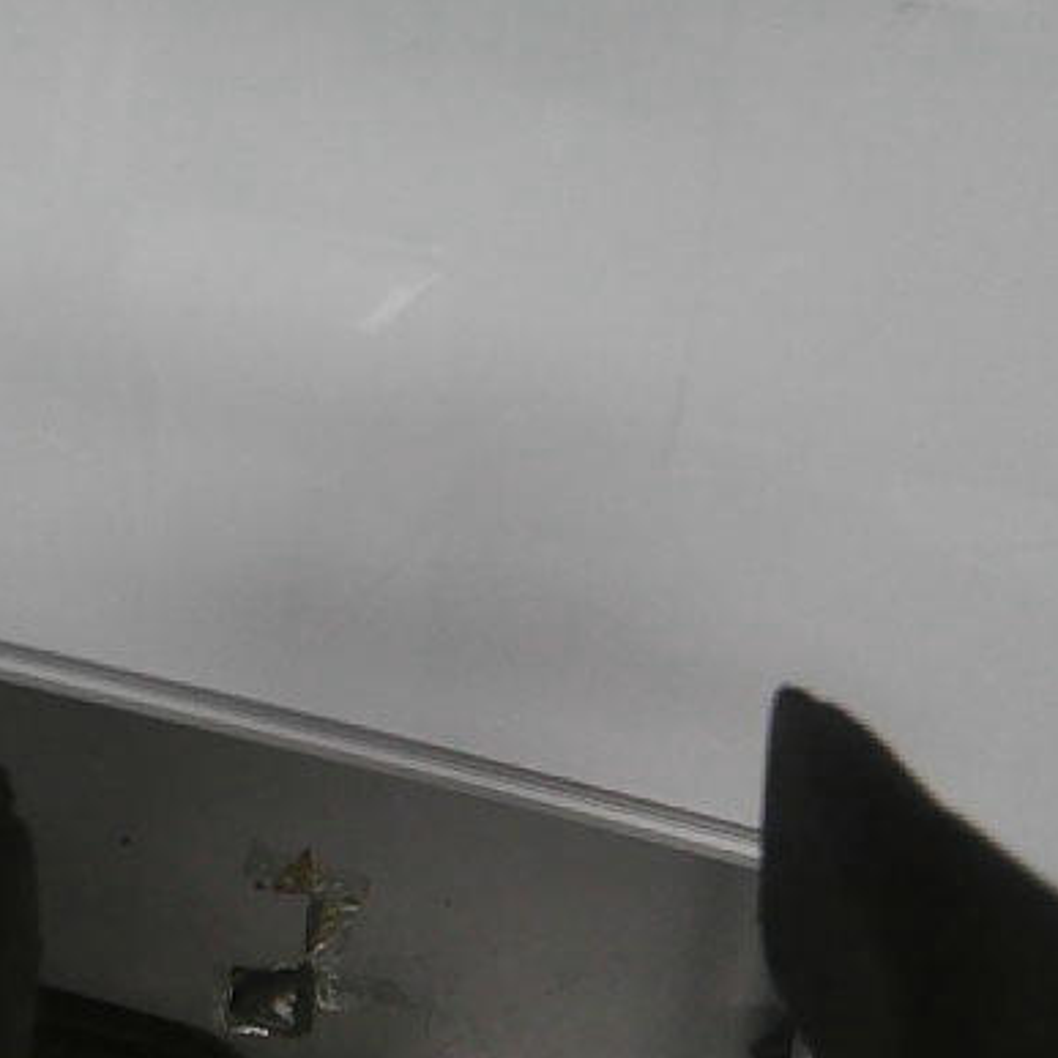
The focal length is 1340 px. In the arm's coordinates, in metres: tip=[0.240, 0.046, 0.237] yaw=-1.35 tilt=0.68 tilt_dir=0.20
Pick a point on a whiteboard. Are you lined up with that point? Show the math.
Whiteboard: pixel (389, 214)
Going straight down, the gripper lands at: (399, 922)
Offset right in the picture: about 0.000 m
Offset up in the picture: about 0.140 m
Picture right, in the arm's axes = (cos(yaw), sin(yaw)) = (cos(-1.35), sin(-1.35)) = (0.219, -0.976)
Picture up, in the arm's axes = (-sin(yaw), cos(yaw)) = (0.976, 0.219)
Move = offset right * picture right + offset up * picture up = 0.000 * (0.219, -0.976) + 0.140 * (0.976, 0.219) = (0.137, 0.031) m
New position = tip + move = (0.240, 0.046) + (0.137, 0.031) = (0.377, 0.077) m
Length of the move = sqrt(0.137^2 + 0.031^2) = 0.140 m
Lined up (within 0.02 m)? 0.140 >= 0.02, so no
